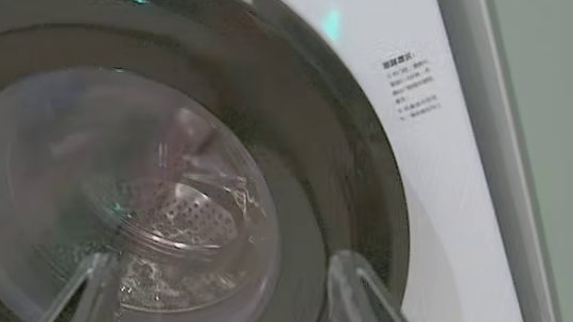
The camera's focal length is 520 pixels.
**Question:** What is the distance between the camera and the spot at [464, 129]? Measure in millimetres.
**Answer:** Somewhere near 424 mm.

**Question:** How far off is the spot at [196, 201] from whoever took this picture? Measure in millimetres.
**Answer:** The spot at [196, 201] sits about 468 mm away.

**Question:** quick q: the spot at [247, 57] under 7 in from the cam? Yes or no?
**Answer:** no

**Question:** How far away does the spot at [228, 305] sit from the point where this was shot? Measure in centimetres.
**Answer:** Looks like 49.8 cm.

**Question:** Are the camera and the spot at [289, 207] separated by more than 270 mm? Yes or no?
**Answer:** yes

